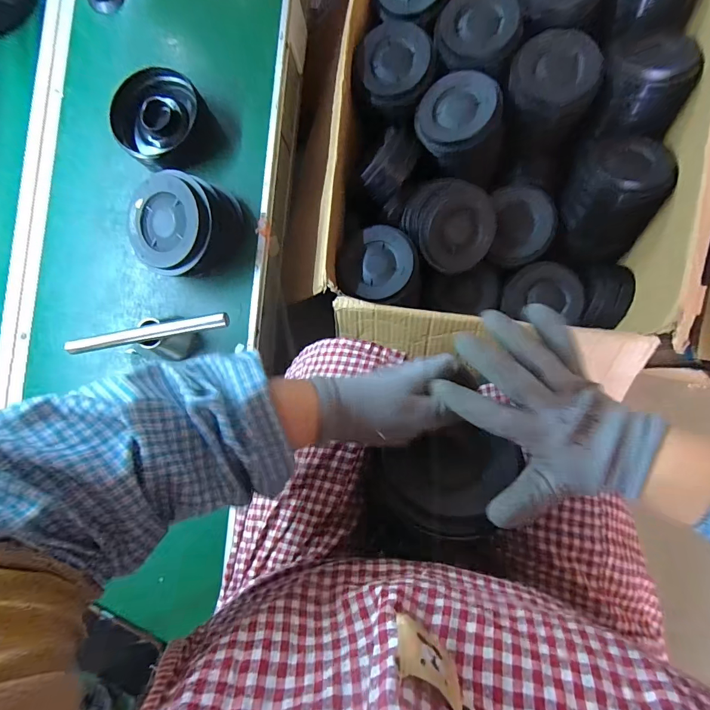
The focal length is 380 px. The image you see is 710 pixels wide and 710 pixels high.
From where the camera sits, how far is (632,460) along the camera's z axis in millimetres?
263

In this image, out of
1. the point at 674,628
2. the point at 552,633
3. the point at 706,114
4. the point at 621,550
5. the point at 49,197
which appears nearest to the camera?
the point at 552,633

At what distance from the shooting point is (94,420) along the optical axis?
0.688ft

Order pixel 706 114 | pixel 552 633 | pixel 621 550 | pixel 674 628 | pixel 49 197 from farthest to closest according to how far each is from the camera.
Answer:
pixel 674 628, pixel 49 197, pixel 706 114, pixel 621 550, pixel 552 633

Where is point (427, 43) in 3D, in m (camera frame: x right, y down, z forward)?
(0.107, -0.459, 0.568)

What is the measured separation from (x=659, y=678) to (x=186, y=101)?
0.716 meters

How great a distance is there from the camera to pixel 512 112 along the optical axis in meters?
0.576

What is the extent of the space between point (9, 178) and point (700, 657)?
179.8 cm

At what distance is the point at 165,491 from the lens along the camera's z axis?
21.7 centimetres

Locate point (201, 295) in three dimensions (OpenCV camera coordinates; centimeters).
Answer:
(-21.2, -8.1, 52.5)

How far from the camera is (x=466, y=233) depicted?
1.832ft

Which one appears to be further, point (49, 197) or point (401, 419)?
point (49, 197)

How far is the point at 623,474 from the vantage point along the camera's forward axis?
0.876 ft

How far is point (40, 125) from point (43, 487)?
25.14 inches

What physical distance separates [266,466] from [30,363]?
0.508m

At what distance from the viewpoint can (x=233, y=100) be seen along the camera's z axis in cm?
55.0

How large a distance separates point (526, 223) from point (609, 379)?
266 mm

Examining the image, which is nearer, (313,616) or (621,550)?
(313,616)

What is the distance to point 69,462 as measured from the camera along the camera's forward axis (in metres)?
0.188

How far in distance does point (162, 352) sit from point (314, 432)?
0.326m

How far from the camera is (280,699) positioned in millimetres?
181

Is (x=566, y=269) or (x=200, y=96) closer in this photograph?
(x=200, y=96)

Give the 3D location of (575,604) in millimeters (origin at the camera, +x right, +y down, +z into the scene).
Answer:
(193, 218, 324)
